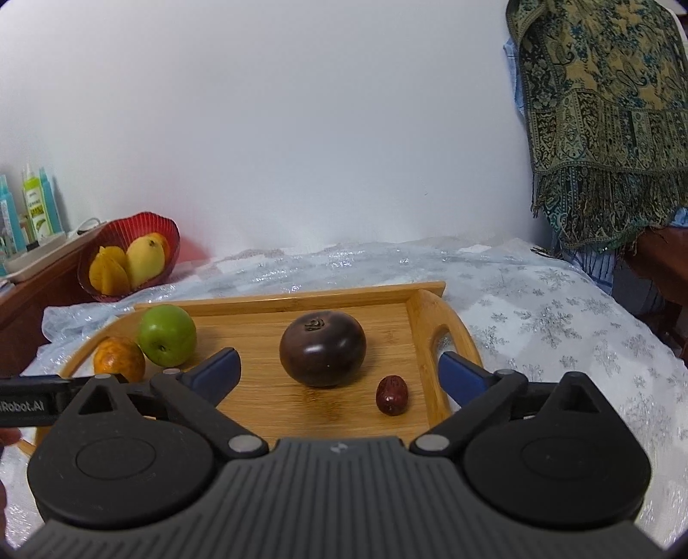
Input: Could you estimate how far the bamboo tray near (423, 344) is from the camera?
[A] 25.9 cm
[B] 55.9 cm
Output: [A]
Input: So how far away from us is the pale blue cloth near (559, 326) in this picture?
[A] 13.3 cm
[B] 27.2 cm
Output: [B]
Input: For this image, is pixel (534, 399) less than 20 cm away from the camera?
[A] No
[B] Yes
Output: [B]
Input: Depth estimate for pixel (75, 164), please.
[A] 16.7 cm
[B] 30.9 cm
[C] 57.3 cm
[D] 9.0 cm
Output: [C]
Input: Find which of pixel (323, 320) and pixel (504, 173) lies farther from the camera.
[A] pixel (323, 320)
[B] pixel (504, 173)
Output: [B]
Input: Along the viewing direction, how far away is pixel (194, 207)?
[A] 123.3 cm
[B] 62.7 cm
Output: [B]
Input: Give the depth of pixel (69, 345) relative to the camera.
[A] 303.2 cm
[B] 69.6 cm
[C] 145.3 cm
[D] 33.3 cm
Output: [D]
